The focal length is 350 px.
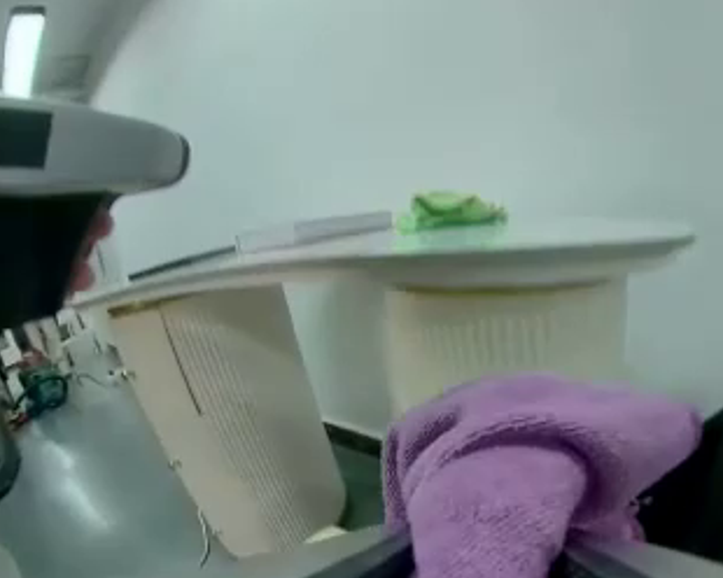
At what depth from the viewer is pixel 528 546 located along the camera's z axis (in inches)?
2.51

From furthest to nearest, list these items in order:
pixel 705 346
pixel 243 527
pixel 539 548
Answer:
1. pixel 243 527
2. pixel 705 346
3. pixel 539 548

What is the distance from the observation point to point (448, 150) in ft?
2.342

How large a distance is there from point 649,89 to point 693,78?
7.7 cm

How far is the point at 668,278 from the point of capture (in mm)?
456

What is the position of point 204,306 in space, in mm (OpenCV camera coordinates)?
(-289, 25, 667)

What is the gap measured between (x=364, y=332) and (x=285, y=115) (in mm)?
660

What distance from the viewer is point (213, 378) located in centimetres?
68.8

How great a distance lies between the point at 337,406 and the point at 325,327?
11.52 inches

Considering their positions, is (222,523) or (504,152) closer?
(504,152)

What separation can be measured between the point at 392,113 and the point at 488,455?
83.3cm

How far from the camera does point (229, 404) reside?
70.5 centimetres

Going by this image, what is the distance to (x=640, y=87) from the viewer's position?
1.440 feet

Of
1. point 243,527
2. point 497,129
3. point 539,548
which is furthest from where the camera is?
point 243,527

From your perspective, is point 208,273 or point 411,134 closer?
point 208,273

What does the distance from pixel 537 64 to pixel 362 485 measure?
1168 mm

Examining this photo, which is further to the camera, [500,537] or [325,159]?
[325,159]

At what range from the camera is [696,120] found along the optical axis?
0.385 meters

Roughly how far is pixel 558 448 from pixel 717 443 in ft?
1.692

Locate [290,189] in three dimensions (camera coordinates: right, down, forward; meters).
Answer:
(-0.213, -0.289, 1.087)

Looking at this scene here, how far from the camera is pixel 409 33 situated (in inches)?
28.26

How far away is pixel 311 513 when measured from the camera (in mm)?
804

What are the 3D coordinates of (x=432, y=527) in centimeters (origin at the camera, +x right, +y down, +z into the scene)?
(1.5, 6.2, 7.7)
